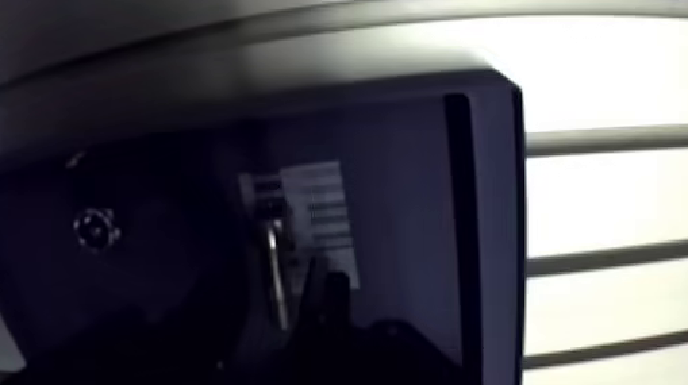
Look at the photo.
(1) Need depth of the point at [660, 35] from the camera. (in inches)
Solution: From the lens, the point at [660, 35] is about 6.0 inches away.
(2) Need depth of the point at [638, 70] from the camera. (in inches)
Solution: From the lens, the point at [638, 70] is about 6.3 inches away.
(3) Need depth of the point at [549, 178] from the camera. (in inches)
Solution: From the lens, the point at [549, 178] is about 7.0 inches away.
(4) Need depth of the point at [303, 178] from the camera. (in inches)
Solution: From the lens, the point at [303, 178] is about 6.9 inches away.
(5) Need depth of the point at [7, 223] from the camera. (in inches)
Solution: From the lens, the point at [7, 223] is about 7.3 inches away.
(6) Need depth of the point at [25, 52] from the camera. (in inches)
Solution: From the lens, the point at [25, 52] is about 6.7 inches away.
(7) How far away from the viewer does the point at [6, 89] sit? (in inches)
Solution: The point at [6, 89] is at a depth of 7.2 inches.
